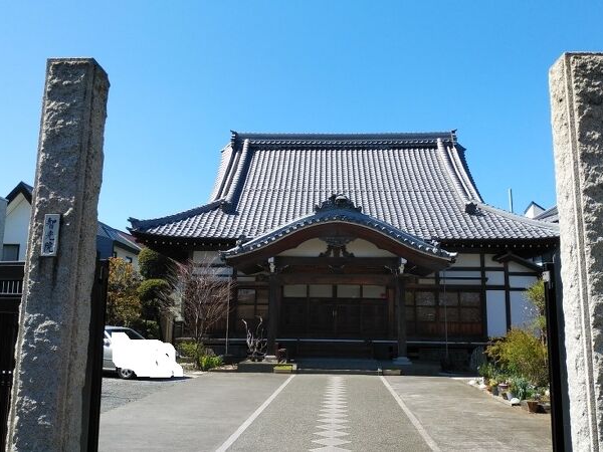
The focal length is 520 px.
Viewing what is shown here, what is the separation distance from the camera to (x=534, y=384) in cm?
1084

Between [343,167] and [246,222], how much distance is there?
6924mm

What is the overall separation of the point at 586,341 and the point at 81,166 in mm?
4384

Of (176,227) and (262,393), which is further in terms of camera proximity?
(176,227)

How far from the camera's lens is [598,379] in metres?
3.91

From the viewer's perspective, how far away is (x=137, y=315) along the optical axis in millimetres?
18932

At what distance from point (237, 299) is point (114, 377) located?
5.72 m

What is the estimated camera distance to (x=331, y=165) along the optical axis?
25.6m

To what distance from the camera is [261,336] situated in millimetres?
18846

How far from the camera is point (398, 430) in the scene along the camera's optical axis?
7846mm

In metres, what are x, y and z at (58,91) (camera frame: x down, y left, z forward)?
(-1.19, 2.16, 4.60)

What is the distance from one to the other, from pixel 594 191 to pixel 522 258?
625 inches

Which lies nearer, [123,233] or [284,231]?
[284,231]

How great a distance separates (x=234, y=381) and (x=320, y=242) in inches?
238

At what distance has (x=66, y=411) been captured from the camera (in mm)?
4187

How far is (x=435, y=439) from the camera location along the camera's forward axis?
23.8 feet

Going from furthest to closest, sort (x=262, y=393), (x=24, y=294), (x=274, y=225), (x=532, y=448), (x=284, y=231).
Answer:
(x=274, y=225), (x=284, y=231), (x=262, y=393), (x=532, y=448), (x=24, y=294)

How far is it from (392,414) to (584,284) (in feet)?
19.5

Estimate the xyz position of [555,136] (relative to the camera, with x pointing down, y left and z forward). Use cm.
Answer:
(-79, -222, 448)

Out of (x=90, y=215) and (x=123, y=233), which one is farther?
(x=123, y=233)

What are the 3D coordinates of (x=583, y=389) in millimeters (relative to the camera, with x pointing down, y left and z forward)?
(1267, -2187, 3971)

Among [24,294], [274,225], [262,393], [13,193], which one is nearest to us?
[24,294]

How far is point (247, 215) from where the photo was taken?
69.9 feet
